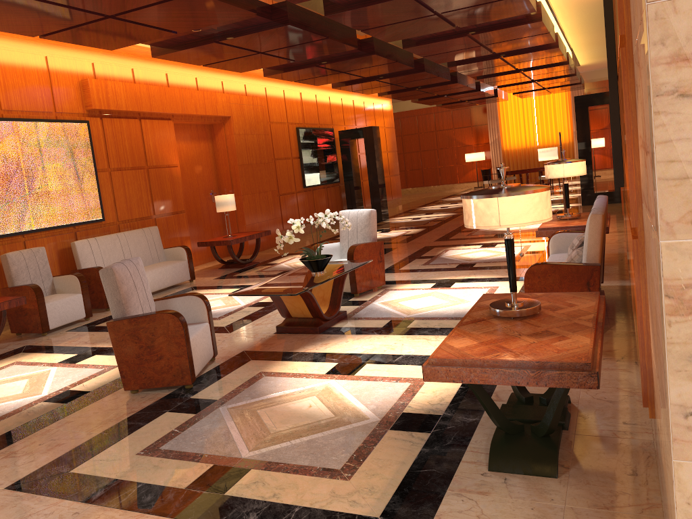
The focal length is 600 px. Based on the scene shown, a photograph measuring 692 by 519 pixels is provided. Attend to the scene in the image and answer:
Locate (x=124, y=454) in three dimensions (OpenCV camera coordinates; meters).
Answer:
(-1.28, 1.26, 3.45)

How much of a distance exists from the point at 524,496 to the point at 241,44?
272 inches

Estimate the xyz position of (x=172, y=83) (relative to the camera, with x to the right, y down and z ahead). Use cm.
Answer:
(-299, -262, 1033)

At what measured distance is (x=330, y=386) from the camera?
4.15 metres

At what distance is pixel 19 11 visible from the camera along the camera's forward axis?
5.61m

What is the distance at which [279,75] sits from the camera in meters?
10.8

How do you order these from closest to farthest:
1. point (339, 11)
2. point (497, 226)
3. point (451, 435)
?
point (497, 226)
point (451, 435)
point (339, 11)

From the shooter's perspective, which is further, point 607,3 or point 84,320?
point 84,320

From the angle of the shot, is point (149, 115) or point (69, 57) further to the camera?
point (149, 115)

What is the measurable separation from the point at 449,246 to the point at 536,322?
7020 mm

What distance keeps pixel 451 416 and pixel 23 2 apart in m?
5.07

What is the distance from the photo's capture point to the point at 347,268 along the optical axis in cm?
598

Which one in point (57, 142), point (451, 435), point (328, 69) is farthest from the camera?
point (328, 69)

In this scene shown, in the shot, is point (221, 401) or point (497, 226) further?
point (221, 401)

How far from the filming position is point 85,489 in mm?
3084

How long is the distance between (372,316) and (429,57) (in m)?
6.43

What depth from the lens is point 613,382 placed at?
12.0 ft

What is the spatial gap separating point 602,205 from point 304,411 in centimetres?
296

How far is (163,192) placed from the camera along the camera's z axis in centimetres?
997

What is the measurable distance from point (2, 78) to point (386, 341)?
593 cm

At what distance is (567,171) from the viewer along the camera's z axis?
669cm

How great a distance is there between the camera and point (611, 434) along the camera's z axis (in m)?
3.02

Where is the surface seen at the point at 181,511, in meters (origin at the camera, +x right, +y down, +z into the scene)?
(-0.76, 1.28, 2.77)
